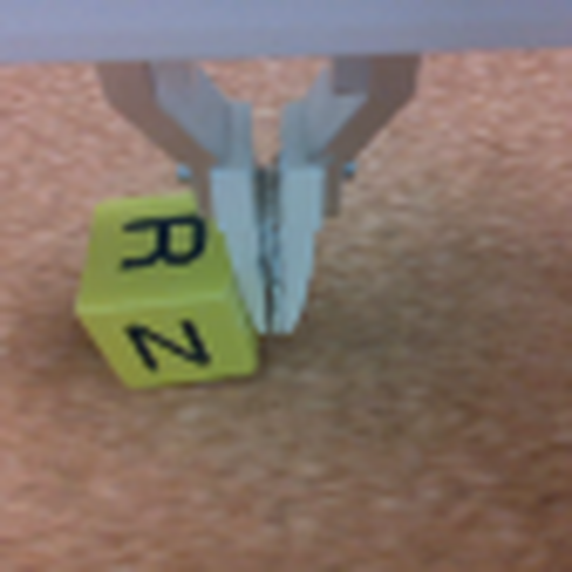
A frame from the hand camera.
- Could you check which is nearer to the camera, the yellow block located at (160, 289) or the surface at (486, 57)?
- The yellow block located at (160, 289).
- Of the surface at (459, 200) and the surface at (44, 425), which one is farther from the camera?
- The surface at (459, 200).
- I want the one farther from the camera, the surface at (105, 139) or the surface at (493, 377).
- The surface at (105, 139).
- how far away is the surface at (364, 255) from the camera in this shot
- Around 21.0 cm.
- How far is the surface at (207, 398) from where the picture was taken?
- Around 18.3 cm.
